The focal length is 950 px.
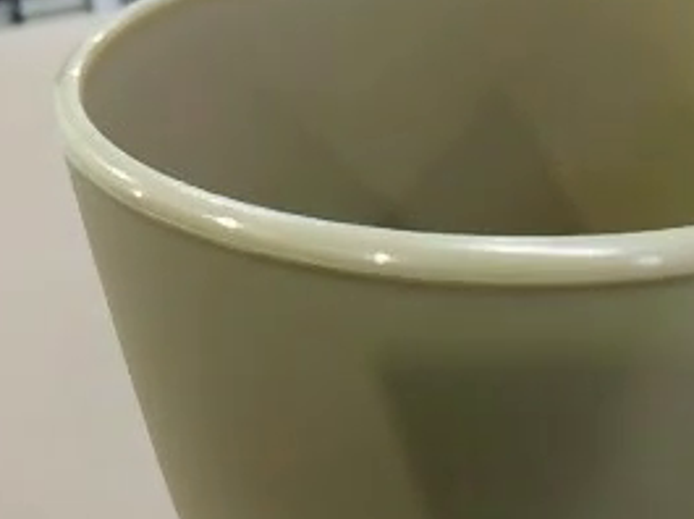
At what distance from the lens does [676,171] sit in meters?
0.111

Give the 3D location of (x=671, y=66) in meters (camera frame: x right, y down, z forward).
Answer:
(0.038, -0.023, 0.108)

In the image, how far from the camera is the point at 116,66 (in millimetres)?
90

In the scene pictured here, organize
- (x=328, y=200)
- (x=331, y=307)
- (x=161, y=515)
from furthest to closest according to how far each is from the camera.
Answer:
(x=161, y=515) > (x=328, y=200) > (x=331, y=307)

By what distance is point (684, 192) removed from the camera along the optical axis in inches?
4.37

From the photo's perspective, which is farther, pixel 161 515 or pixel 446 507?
pixel 161 515

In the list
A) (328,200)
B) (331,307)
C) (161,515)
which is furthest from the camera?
(161,515)

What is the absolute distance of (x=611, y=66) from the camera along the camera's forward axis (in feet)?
0.368

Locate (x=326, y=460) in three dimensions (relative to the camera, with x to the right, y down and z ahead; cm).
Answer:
(-0.2, 1.4, 6.5)

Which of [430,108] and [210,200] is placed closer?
[210,200]

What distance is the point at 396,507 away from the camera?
2.58 inches

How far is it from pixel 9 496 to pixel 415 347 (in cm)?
23.6

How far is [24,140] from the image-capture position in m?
0.467

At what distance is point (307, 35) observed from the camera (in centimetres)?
10.9

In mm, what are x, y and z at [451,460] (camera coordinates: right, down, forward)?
(7, 13, 62)

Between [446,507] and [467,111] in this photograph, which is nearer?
[446,507]

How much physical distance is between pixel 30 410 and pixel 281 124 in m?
0.215

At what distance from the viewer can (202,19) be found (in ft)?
0.328

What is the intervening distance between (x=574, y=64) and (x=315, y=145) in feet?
0.110

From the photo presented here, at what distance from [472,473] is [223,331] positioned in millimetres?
19

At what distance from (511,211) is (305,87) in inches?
1.26

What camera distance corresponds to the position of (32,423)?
0.941 feet
